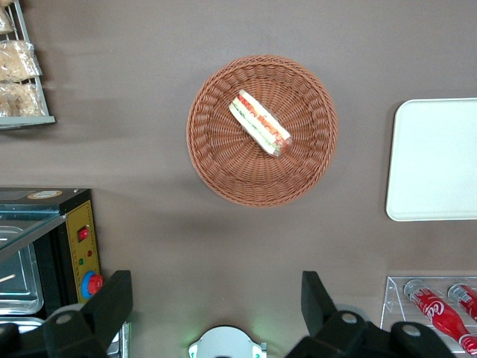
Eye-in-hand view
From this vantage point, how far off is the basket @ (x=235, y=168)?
626 mm

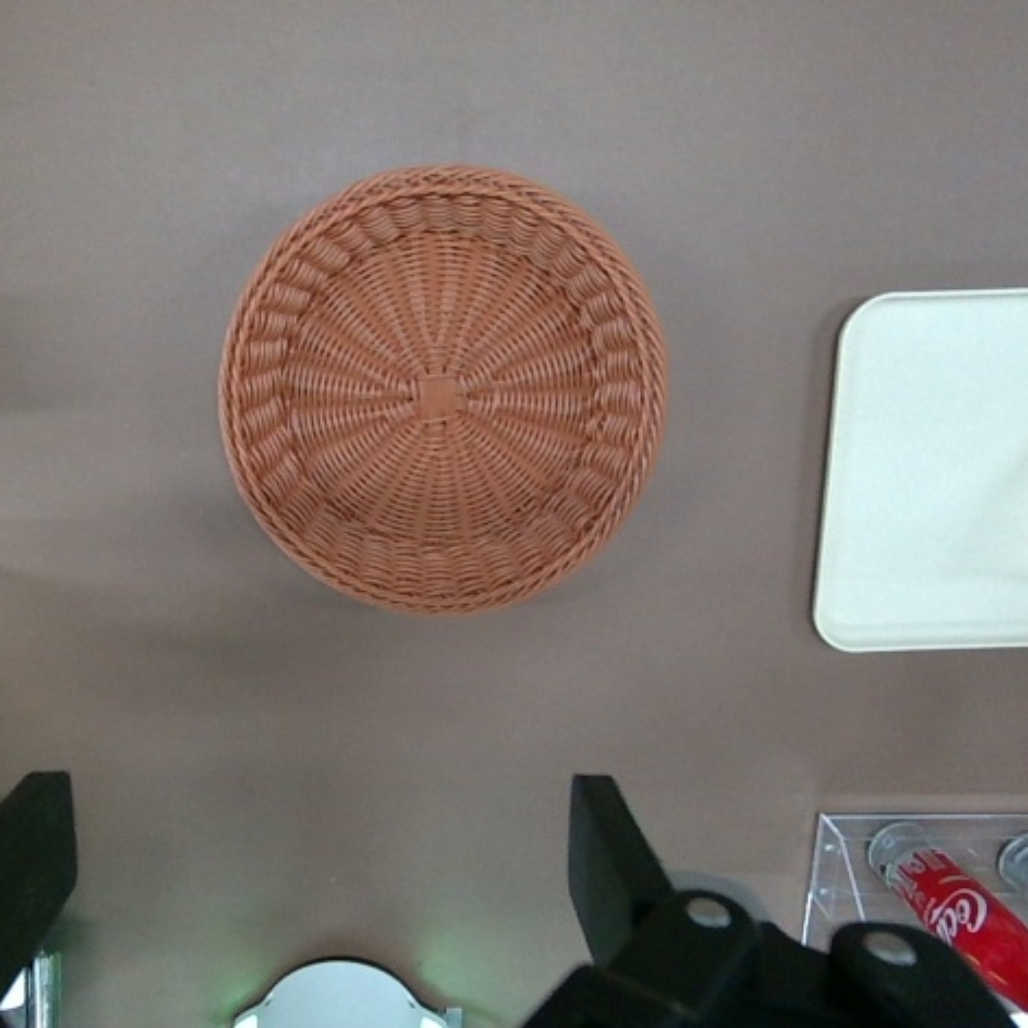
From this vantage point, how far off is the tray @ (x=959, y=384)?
597 mm

